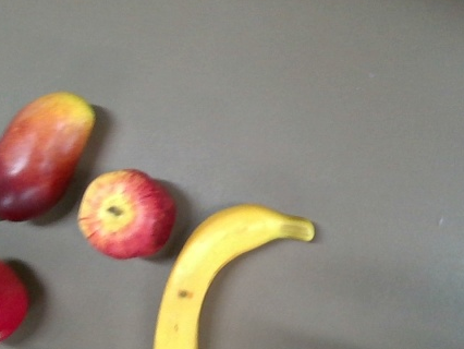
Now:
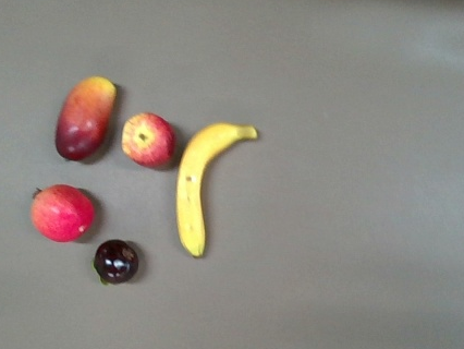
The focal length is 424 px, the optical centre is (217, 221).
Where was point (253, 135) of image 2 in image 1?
[306, 235]
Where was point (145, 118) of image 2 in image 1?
[124, 180]
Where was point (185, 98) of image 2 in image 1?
[206, 150]
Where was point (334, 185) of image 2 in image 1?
[435, 347]
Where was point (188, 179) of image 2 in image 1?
[182, 294]
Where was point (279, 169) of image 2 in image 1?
[341, 298]
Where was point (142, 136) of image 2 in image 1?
[113, 211]
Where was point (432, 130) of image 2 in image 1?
out of view
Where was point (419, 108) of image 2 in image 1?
out of view
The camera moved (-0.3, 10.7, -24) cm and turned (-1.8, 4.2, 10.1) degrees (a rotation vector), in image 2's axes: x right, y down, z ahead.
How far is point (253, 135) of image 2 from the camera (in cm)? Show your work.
Same point in image 1: (306, 235)
Lens distortion: small
With the camera's turn undone = (306, 235) rotated by (1.8, -4.2, -10.1) degrees = (274, 209)
Shift in y = 209 - 135 = 74 px
Pixels from centre = 209 - 221 = -12 px
Depth = (focal length * move down - pixels from centre * move ahead) / shift = (424 * 10.7 - (-12) * (-24)) / 74 = (4536.8 - 288) / 74 = 4248.8 / 74 = 57.4 cm
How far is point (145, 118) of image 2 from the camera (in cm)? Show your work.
Same point in image 1: (124, 180)
Lens distortion: small
With the camera's turn undone = (124, 180) rotated by (1.8, -4.2, -10.1) degrees = (84, 186)
Shift in y = 186 - 118 = 68 px
Pixels from centre = 186 - 221 = -35 px
Depth = (focal length * move down - pixels from centre * move ahead) / shift = (424 * 10.7 - (-35) * (-24)) / 68 = (4536.8 - 840) / 68 = 3696.8 / 68 = 54.4 cm
